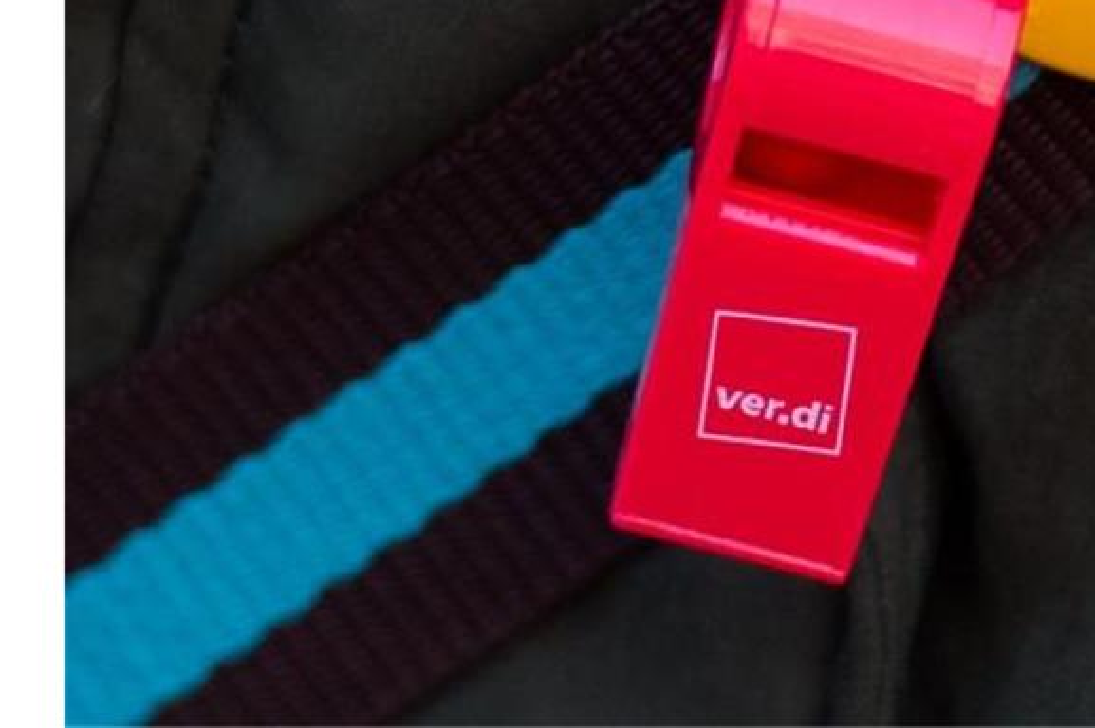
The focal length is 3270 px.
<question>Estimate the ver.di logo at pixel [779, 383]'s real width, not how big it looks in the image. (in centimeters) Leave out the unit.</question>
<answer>1.0</answer>
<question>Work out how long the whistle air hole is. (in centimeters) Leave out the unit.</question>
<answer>1.5</answer>
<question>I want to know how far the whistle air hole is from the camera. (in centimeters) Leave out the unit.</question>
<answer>24.3</answer>
